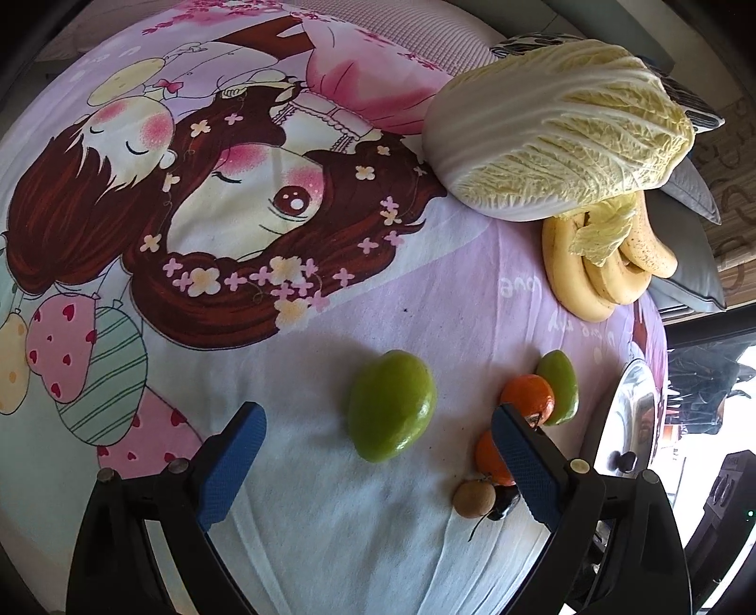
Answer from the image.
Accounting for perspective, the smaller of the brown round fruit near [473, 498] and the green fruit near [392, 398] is the brown round fruit.
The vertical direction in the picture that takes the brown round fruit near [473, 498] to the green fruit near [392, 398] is up.
